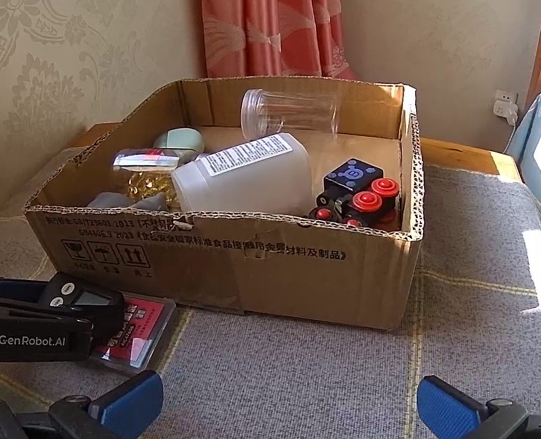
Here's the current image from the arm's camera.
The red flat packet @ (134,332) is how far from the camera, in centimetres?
23.2 centimetres.
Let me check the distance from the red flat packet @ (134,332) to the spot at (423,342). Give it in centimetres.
18.1 centimetres.
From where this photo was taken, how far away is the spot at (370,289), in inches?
8.1 inches.
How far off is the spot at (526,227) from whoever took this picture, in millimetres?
303 millimetres.
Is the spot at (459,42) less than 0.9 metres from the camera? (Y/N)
N.
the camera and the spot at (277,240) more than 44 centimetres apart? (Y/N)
N.
